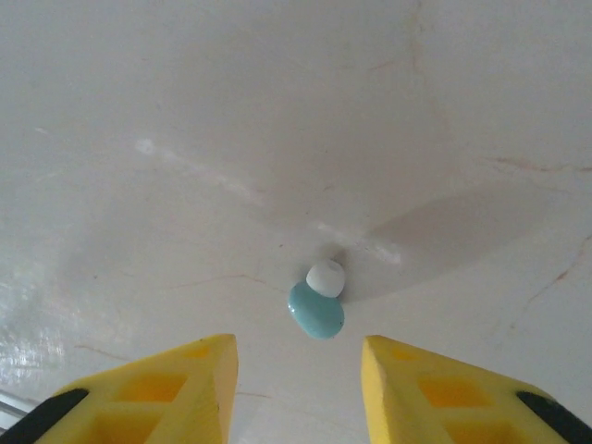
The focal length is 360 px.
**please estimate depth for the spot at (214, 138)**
4.3 in

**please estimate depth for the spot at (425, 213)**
4.3 in

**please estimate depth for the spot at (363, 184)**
4.3 in

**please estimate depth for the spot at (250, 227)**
4.8 in

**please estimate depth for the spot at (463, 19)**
3.4 in

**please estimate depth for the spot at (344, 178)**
4.3 in

